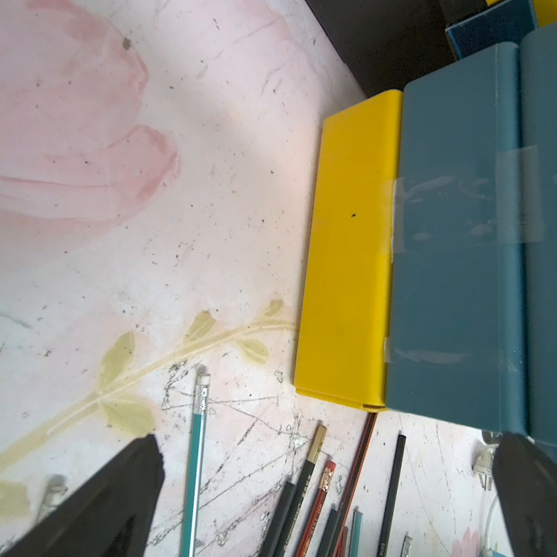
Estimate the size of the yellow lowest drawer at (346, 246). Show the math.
Actual span ≈ 20.2 cm
Opposite edges: (339, 404), (354, 105)
Apparent span = √((354 − 339)² + (404 − 105)²) = 299 px
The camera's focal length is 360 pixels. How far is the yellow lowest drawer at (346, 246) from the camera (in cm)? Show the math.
Distance = focal length × actual span ÷ apparent span = 360 × 20.2 ÷ 299 = 24.3 cm
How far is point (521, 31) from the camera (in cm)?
25.5
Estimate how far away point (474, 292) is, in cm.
18.3
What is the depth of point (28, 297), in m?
0.150
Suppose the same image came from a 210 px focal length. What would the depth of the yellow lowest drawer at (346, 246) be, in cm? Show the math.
Distance = focal length × actual span ÷ apparent span = 210 × 20.2 ÷ 299 = 14.2 cm
